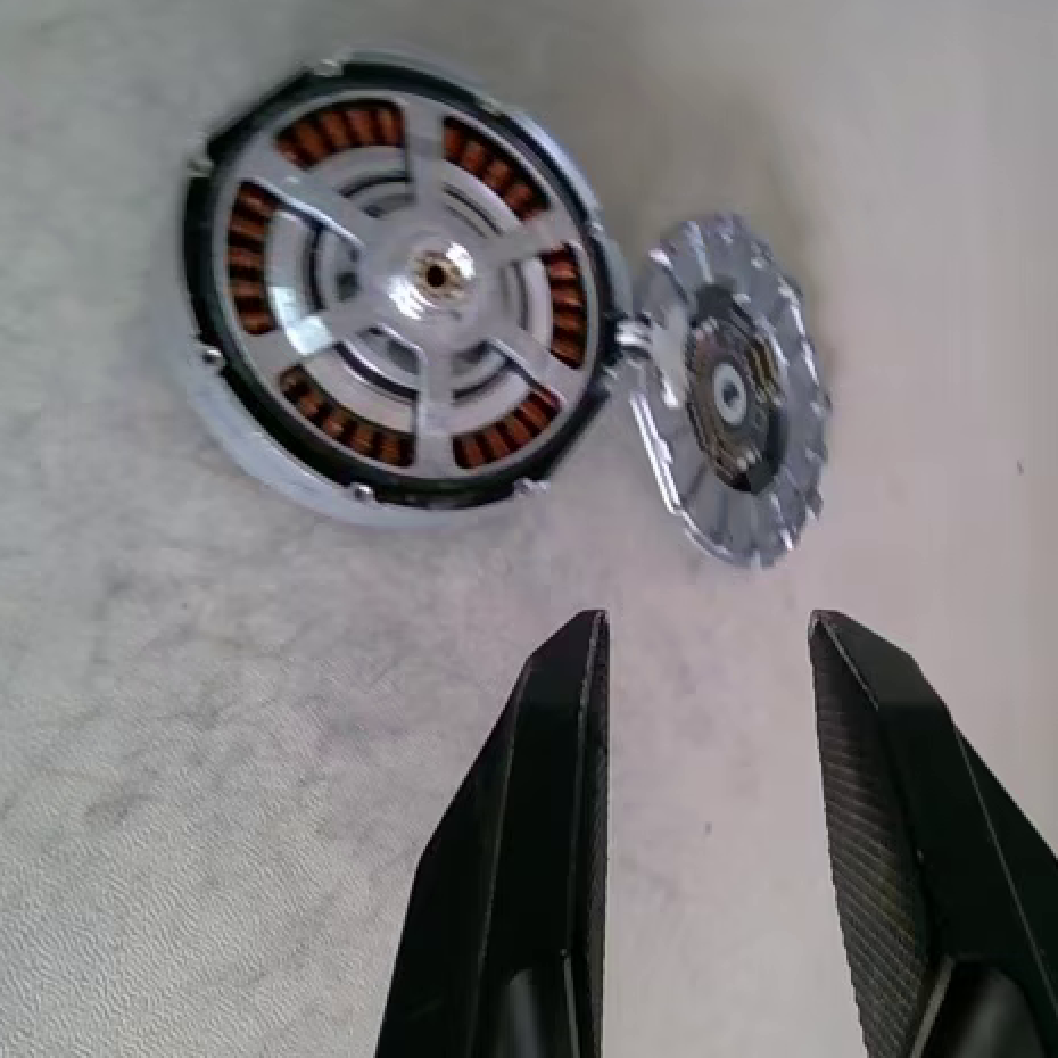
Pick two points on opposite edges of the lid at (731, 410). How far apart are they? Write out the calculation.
Real size ≈ 9.0 cm
Edge pixels: (683, 223), (771, 562)
Size in pixels = √((771 - 683)² + (562 - 223)²) = 350 px
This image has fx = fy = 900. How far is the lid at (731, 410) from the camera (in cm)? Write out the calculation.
Depth = focal length · real size / size in pixels = 900 · 9.0 / 350 = 23.1 cm
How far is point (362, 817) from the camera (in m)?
0.174
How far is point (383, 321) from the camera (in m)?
0.165
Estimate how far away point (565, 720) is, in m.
0.079
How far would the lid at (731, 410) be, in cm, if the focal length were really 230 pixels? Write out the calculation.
Depth = focal length · real size / size in pixels = 230 · 9.0 / 350 = 5.9 cm
